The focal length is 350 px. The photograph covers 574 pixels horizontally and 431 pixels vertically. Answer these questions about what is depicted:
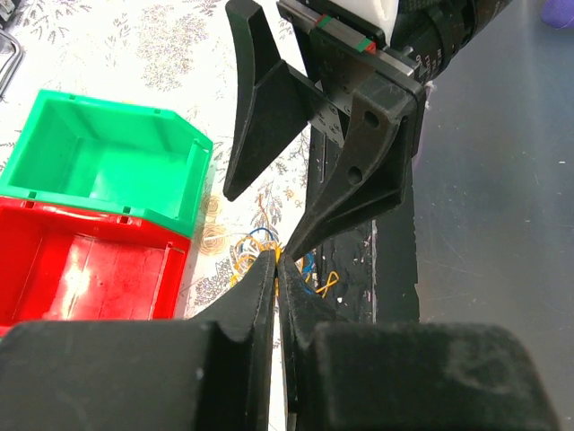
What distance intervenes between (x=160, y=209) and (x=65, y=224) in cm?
10.0

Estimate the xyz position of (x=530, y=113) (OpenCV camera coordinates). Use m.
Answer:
(0.377, -0.158, 0.523)

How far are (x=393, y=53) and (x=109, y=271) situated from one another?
0.362m

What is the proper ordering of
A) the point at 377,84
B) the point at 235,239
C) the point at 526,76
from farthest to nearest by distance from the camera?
the point at 526,76 > the point at 235,239 > the point at 377,84

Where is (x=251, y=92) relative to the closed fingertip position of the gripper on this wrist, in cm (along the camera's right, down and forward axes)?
(-1.5, -8.9, 4.8)

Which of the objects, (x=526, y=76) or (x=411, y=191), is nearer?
(x=411, y=191)

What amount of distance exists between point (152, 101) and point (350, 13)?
1.232 ft

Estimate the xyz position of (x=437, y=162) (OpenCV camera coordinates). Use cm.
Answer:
(21.5, -7.7, 47.8)

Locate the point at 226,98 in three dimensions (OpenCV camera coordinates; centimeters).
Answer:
(-7.2, -16.2, 47.3)

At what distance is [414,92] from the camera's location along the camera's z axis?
5.12 inches

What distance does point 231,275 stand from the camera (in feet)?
1.321

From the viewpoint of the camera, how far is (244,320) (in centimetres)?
7.8

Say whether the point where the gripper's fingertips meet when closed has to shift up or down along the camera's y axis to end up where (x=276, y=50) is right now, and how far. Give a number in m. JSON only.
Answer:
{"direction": "up", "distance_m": 0.108}

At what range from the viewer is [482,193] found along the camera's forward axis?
1.544 ft

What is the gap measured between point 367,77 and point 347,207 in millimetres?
73

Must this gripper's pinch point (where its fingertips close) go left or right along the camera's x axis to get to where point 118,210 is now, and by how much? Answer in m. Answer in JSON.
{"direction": "left", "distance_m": 0.151}

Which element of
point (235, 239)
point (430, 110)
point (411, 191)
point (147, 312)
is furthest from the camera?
point (430, 110)

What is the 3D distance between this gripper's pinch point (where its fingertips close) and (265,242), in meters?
0.270

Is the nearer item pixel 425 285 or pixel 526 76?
pixel 425 285

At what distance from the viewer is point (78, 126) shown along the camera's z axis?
40.2 cm

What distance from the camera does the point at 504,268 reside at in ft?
1.449

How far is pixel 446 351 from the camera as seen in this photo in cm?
3.2

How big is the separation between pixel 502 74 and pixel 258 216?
448mm

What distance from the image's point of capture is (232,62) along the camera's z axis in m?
0.492

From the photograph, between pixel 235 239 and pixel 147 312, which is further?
pixel 235 239

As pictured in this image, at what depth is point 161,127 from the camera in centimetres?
38.7

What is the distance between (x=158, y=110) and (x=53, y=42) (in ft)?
0.789
